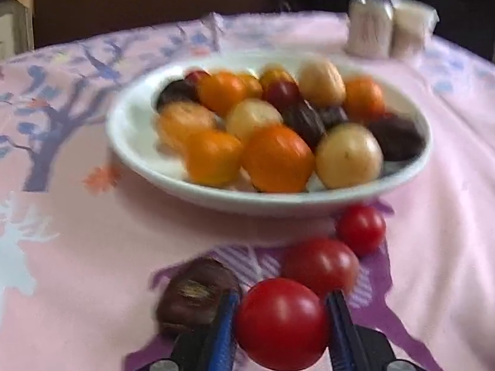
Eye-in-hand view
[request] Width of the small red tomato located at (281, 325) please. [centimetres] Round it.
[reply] 3 centimetres
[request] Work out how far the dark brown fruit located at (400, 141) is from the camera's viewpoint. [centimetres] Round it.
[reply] 22 centimetres
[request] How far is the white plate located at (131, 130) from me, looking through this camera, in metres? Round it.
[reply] 0.26 metres
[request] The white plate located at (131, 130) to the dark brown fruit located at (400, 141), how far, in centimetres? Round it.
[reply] 20 centimetres
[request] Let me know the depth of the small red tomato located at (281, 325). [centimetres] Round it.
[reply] 10 centimetres
